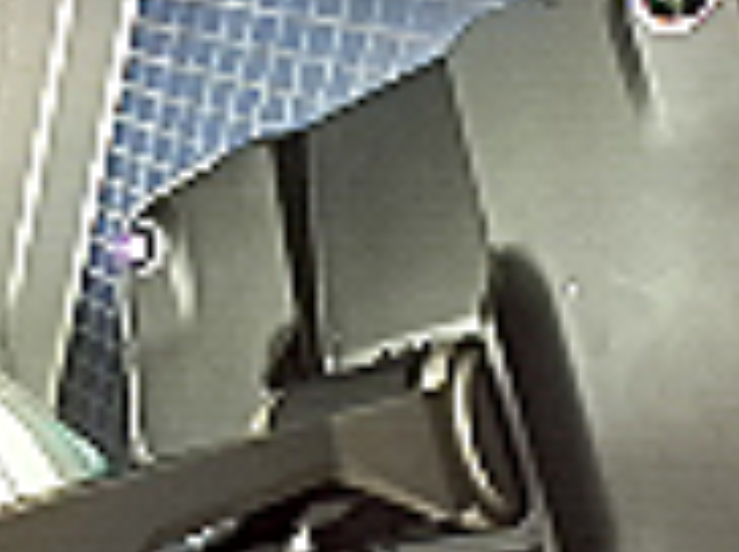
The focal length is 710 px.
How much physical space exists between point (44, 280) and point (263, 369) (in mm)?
726

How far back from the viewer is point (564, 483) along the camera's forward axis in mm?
476

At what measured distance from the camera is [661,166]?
445 millimetres

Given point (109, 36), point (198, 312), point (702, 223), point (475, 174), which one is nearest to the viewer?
point (702, 223)

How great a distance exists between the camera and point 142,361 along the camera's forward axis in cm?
73.5

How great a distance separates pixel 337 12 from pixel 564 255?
1.950ft

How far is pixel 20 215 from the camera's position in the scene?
3.781 feet

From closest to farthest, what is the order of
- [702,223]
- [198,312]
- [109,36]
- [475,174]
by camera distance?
[702,223] < [475,174] < [198,312] < [109,36]

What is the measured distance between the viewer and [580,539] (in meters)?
0.470

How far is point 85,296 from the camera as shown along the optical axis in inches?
48.12

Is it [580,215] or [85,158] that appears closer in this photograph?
[580,215]

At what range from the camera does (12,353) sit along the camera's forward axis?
47.64 inches

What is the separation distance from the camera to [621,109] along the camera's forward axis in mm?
465

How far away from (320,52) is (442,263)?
492 millimetres

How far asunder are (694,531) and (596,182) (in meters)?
0.231

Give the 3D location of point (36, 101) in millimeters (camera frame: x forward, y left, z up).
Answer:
(1115, 510, 269)

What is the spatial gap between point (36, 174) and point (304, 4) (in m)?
0.518

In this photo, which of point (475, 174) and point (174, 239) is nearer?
point (475, 174)

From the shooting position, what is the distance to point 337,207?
654 mm

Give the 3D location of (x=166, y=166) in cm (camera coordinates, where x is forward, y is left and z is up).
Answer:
(112.1, 31.4, 17.1)

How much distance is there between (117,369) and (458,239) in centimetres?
79.3

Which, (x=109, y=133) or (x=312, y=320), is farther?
(x=109, y=133)

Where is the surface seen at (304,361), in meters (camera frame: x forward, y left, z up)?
(0.636, 0.057, -0.076)
